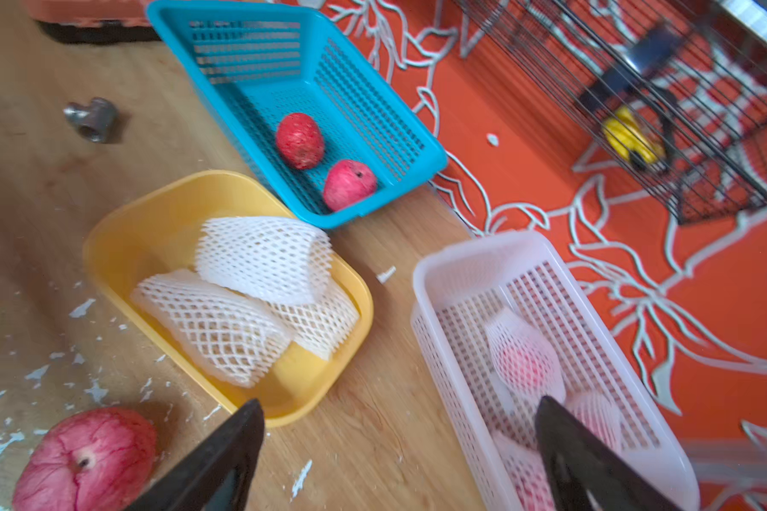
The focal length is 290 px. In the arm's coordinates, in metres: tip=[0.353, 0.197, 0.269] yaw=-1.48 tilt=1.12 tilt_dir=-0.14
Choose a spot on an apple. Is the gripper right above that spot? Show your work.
Apple: pixel (351, 184)
Going straight down, the gripper lands at: (294, 444)
Gap right in the picture ≈ 0.006 m
Gap up in the picture ≈ 0.277 m
Picture right, in the arm's axes = (cos(yaw), sin(yaw)) = (cos(-1.48), sin(-1.48)) = (0.091, -0.996)
Picture up, in the arm's axes = (-sin(yaw), cos(yaw)) = (0.996, 0.091)
Move = gap right · picture right + gap up · picture up = 0.006 · (0.091, -0.996) + 0.277 · (0.996, 0.091) = (0.276, 0.019) m
Target = tip + move = (0.353, 0.197) + (0.276, 0.019) = (0.629, 0.216) m
Distance to move = √(0.276² + 0.019²) = 0.277 m
Lined up (within 0.02 m)? 0.277 ≥ 0.02, so no
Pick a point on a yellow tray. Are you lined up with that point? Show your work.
Yellow tray: pixel (141, 242)
Going straight down, the gripper lands at: (294, 444)
Gap right in the picture ≈ -0.188 m
Gap up in the picture ≈ 0.158 m
Picture right, in the arm's axes = (cos(yaw), sin(yaw)) = (cos(-1.48), sin(-1.48)) = (0.091, -0.996)
Picture up, in the arm's axes = (-sin(yaw), cos(yaw)) = (0.996, 0.091)
Move = gap right · picture right + gap up · picture up = -0.188 · (0.091, -0.996) + 0.158 · (0.996, 0.091) = (0.140, 0.202) m
Target = tip + move = (0.353, 0.197) + (0.140, 0.202) = (0.493, 0.399) m
Distance to move = √(0.140² + 0.202²) = 0.246 m
Lined up (within 0.02 m)? 0.246 ≥ 0.02, so no
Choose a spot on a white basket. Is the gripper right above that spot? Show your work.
White basket: pixel (508, 269)
Going straight down, the gripper lands at: (294, 444)
Gap right in the picture ≈ 0.283 m
Gap up in the picture ≈ 0.233 m
Picture right, in the arm's axes = (cos(yaw), sin(yaw)) = (cos(-1.48), sin(-1.48)) = (0.091, -0.996)
Picture up, in the arm's axes = (-sin(yaw), cos(yaw)) = (0.996, 0.091)
Move = gap right · picture right + gap up · picture up = 0.283 · (0.091, -0.996) + 0.233 · (0.996, 0.091) = (0.258, -0.261) m
Target = tip + move = (0.353, 0.197) + (0.258, -0.261) = (0.611, -0.064) m
Distance to move = √(0.258² + (-0.261)²) = 0.367 m
Lined up (within 0.02 m)? 0.367 ≥ 0.02, so no
